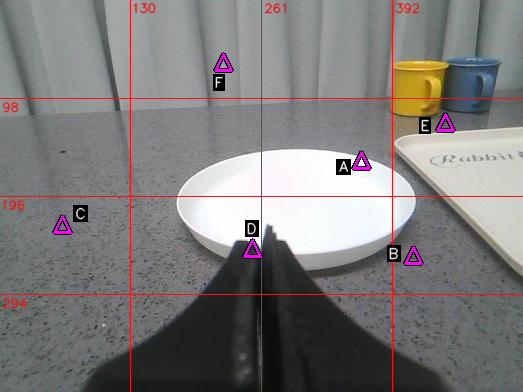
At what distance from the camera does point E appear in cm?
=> 54.8
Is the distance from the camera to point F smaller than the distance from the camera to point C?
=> No
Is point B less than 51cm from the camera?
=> Yes
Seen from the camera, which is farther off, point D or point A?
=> point A
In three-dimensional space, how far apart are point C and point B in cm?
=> 27.2
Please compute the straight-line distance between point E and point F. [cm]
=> 36.3
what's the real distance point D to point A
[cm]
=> 28.4
